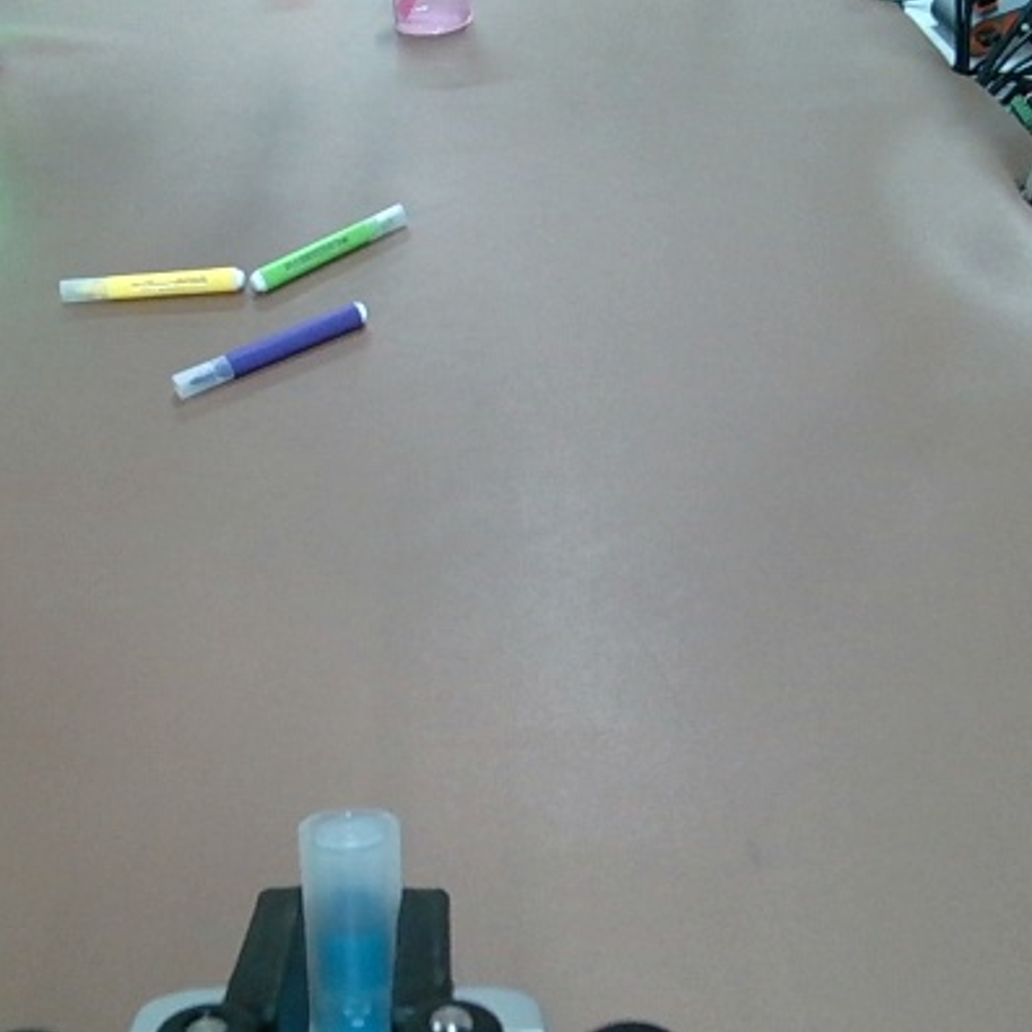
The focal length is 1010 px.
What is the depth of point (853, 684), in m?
0.419
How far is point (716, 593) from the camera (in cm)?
46.1
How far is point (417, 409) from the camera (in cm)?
58.0
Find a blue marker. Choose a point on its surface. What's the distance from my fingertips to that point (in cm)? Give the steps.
Where the fingertips would meet: at (353, 944), depth ≈ 16.4 cm
Blue marker: at (347, 321), depth ≈ 63.8 cm
Ahead = object depth - fingertip depth = 63.8 - 16.4 = 47.4 cm
Right of the fingertips ≈ -3.5 cm
Down from the fingertips ≈ -22.3 cm
Total distance = sqrt(ahead^2 + right^2 + down^2) = sqrt(47.4^2 + (-3.5)^2 + (-22.3)^2) = 52.5 cm
